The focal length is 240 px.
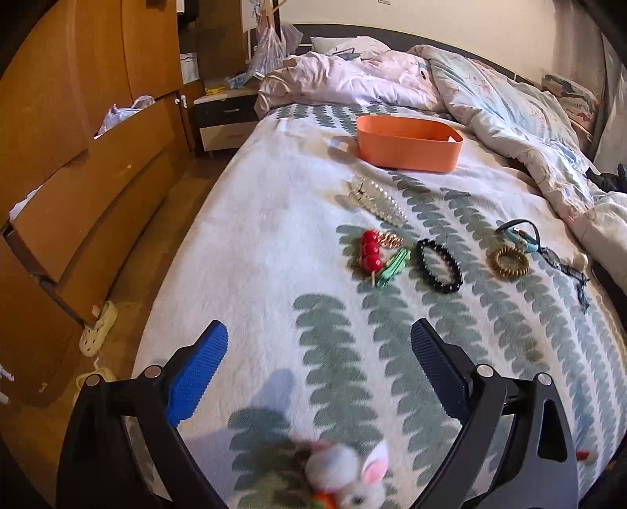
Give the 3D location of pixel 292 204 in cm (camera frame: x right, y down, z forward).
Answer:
(-2.9, -6.6, 30.7)

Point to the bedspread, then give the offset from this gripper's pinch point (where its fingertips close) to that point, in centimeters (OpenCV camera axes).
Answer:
(274, 219), offset (-4.9, -7.8, 15.7)

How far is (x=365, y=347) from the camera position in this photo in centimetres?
18.5

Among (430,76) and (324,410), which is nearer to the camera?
(324,410)

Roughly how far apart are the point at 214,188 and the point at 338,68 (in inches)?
25.74

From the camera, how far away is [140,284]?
731 millimetres

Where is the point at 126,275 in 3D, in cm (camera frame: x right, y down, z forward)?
(-75.3, 8.1, 75.0)

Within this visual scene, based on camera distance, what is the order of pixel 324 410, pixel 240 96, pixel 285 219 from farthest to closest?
pixel 240 96 > pixel 285 219 > pixel 324 410

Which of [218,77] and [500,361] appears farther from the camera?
[218,77]

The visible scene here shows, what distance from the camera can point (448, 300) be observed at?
0.705 feet

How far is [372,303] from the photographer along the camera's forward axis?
21.5 centimetres

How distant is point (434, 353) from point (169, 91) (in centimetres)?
151.4

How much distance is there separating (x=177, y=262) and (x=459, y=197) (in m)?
0.410

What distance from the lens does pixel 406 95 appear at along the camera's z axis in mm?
710

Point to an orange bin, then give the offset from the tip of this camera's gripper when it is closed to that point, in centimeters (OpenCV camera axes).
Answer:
(407, 142), offset (15.4, -22.1, 21.8)

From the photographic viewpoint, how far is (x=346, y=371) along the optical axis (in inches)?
6.69

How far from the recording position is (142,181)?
2.454 feet

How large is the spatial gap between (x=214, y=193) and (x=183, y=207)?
2.713 feet

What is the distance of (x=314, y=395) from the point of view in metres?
0.155
